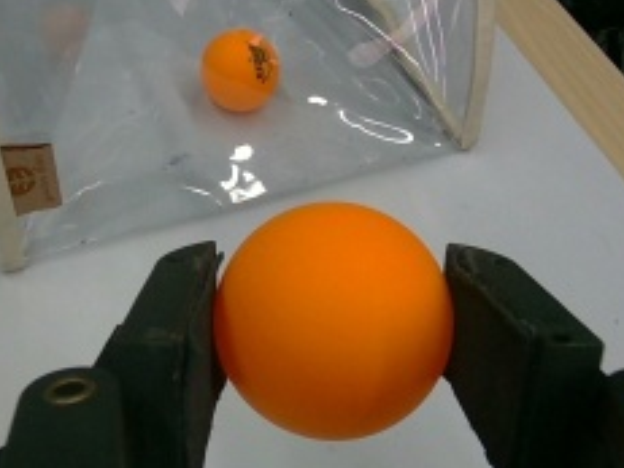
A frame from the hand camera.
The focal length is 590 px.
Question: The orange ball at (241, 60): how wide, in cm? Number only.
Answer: 3.9

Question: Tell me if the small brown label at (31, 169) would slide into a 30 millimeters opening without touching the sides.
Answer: yes

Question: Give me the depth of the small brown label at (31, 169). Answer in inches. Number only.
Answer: 8.7

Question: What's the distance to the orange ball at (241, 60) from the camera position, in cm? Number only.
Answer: 28.6

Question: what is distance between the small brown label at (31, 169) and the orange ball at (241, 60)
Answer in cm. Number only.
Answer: 11.8

